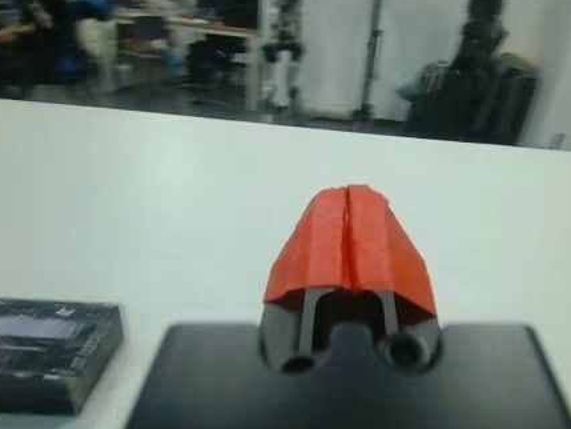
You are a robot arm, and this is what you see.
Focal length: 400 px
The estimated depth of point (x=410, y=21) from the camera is 127.8 inches.
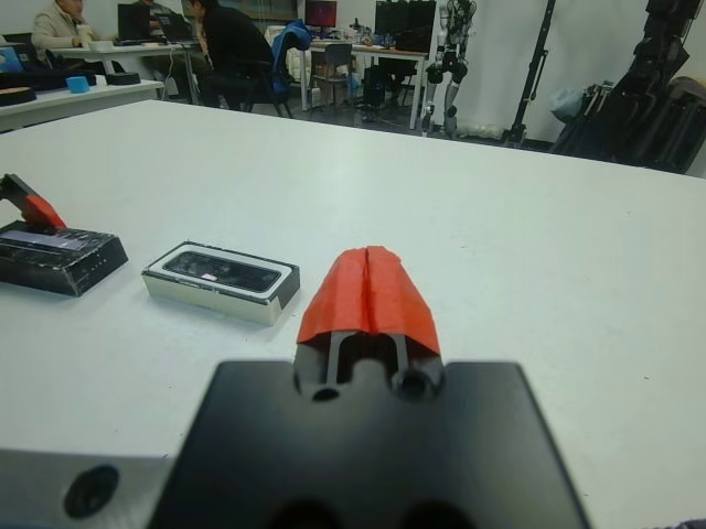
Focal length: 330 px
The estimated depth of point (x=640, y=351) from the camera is 9.1 inches.
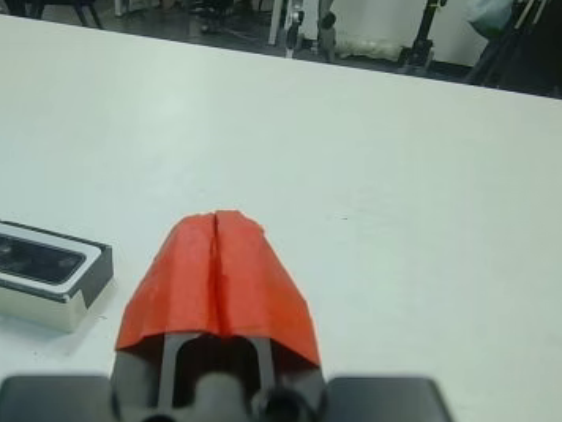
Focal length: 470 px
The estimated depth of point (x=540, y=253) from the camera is 13.4 inches.
